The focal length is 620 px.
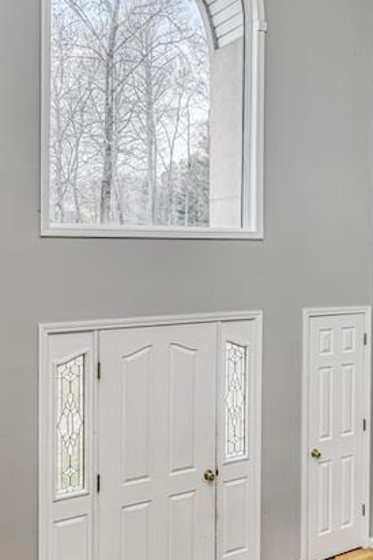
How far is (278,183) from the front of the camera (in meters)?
4.46

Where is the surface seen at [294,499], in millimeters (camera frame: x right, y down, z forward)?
(817, 1630, 4669)

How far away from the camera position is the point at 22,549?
370 centimetres

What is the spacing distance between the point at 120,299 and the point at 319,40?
2505 mm

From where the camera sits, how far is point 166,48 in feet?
14.1

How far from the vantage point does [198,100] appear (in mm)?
4456

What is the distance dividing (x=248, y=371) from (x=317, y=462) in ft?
3.25

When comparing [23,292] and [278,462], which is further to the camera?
[278,462]

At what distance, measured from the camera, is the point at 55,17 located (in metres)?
3.85

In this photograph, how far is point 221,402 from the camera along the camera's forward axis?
434 cm

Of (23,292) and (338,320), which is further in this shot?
(338,320)

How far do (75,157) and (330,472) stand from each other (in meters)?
3.04

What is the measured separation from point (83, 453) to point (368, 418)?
93.4 inches

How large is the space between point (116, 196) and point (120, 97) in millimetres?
670

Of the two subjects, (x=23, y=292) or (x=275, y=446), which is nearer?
(x=23, y=292)

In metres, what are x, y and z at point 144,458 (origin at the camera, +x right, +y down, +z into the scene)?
(-0.26, 1.14, 4.07)

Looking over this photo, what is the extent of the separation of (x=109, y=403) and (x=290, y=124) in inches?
93.0

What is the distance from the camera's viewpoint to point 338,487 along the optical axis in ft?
16.0

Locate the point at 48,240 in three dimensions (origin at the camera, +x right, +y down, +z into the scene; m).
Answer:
(-0.81, -0.24, 3.69)

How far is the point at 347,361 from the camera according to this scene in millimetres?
4866

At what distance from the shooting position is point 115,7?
408 centimetres
